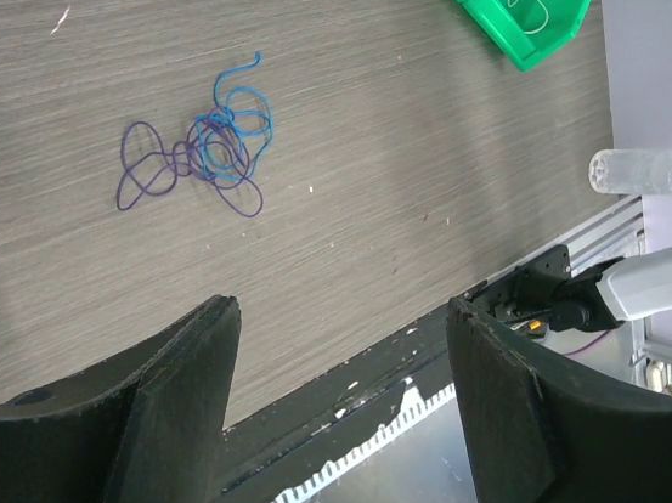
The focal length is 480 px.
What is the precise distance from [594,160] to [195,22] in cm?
58.5

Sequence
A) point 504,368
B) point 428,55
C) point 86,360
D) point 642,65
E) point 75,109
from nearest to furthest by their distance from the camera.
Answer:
point 504,368 < point 75,109 < point 86,360 < point 428,55 < point 642,65

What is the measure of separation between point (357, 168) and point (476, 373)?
398 millimetres

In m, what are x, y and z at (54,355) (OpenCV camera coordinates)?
(-0.222, 0.082, 0.382)

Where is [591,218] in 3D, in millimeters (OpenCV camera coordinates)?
(390, -51, 711)

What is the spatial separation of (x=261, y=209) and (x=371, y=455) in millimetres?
317

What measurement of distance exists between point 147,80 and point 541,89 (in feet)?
1.600

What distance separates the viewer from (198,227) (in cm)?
42.3

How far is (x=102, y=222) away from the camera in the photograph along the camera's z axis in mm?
385

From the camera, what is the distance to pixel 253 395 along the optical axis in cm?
47.3

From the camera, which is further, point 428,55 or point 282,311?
point 428,55

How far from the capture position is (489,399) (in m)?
0.103

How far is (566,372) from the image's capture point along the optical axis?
0.084 metres

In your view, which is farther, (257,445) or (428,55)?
(428,55)

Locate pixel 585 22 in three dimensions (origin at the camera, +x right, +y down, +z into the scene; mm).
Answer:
(347, -319, 642)

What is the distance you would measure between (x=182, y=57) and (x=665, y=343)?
88.2 centimetres

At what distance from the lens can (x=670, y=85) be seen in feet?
2.117

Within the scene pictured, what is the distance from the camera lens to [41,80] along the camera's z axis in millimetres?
351

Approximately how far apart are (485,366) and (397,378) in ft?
1.559

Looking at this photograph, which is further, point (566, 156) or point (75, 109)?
point (566, 156)

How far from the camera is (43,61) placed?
13.74 inches

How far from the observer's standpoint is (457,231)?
1.891 feet

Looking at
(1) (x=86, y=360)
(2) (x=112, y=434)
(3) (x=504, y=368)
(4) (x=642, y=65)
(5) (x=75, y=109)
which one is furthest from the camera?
(4) (x=642, y=65)
